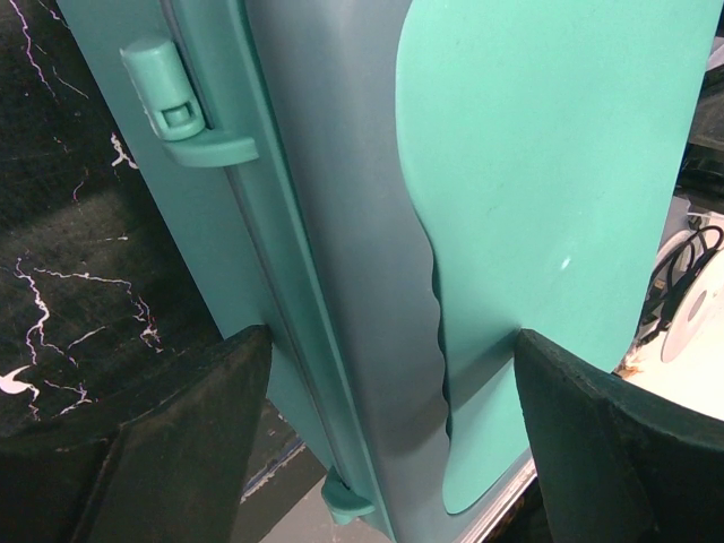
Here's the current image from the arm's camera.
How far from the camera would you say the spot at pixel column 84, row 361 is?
The spot at pixel column 84, row 361 has a depth from the camera of 22.8 cm.
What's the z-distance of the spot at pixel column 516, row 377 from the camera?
The range from the camera to the spot at pixel column 516, row 377 is 14.3 cm.
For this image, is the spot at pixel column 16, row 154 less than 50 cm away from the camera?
Yep.
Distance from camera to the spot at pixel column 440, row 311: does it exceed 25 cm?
Nope.
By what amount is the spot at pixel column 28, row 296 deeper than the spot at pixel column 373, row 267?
Taking the spot at pixel column 373, row 267 as the reference, the spot at pixel column 28, row 296 is farther away by 10.5 cm.
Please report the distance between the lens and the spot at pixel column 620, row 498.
The camera is separated from the spot at pixel column 620, row 498 by 7.4 cm.
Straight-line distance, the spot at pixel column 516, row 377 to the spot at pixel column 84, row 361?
Measured in 3D, the distance from the spot at pixel column 516, row 377 to the spot at pixel column 84, row 361 is 19.2 cm.
